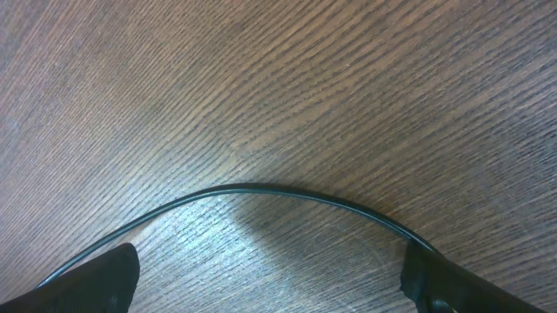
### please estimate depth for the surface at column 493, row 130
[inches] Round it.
Approx. 3in

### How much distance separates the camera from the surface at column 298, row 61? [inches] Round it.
Approx. 4in

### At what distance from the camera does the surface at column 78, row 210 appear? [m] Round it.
Approx. 0.16m

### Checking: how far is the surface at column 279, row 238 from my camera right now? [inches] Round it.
Approx. 5in

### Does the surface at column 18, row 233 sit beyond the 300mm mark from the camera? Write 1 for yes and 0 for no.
0

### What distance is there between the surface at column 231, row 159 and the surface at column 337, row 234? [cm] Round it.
Approx. 5cm

